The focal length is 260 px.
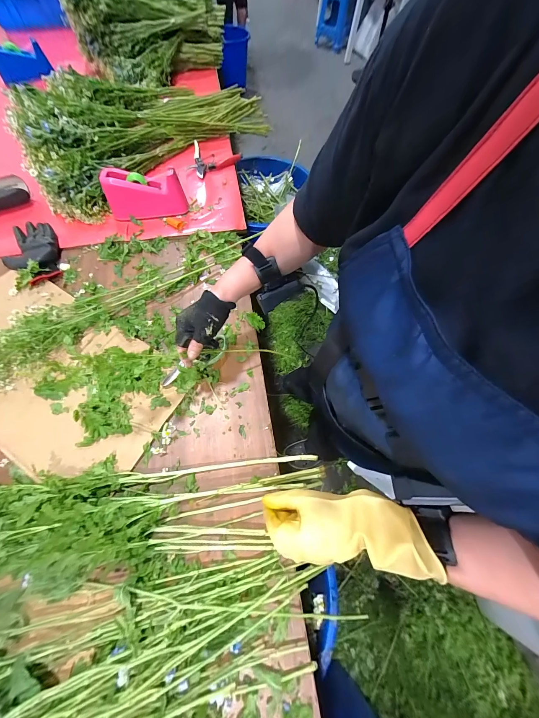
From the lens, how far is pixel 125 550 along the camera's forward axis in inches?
15.75

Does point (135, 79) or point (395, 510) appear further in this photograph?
point (135, 79)

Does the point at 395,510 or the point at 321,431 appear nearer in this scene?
the point at 395,510

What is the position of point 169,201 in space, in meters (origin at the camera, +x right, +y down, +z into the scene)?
(-0.280, -0.441, 0.682)

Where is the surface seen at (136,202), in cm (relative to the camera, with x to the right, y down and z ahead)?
(-36.2, -42.6, 66.3)

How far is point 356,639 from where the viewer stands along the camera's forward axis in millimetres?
987

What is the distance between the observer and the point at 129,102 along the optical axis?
0.920 meters

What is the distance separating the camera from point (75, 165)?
0.637 meters

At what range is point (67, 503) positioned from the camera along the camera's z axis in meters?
0.411

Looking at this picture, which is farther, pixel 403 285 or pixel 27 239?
pixel 27 239

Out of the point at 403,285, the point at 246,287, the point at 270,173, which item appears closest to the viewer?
the point at 403,285

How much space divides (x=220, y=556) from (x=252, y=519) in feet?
0.238

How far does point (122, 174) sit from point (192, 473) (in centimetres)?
74.0

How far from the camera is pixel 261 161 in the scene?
4.217 feet

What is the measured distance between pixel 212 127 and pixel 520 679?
2.148 metres

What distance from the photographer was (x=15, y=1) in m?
1.221

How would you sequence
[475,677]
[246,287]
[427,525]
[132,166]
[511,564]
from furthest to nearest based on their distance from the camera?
[475,677], [132,166], [246,287], [427,525], [511,564]

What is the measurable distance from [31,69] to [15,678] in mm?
1995

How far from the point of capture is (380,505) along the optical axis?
348mm

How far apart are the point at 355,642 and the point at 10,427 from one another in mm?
1249

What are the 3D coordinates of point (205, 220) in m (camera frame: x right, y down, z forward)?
(-0.189, -0.407, 0.724)

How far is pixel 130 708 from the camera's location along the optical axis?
352 millimetres

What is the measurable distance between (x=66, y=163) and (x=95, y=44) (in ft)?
2.878
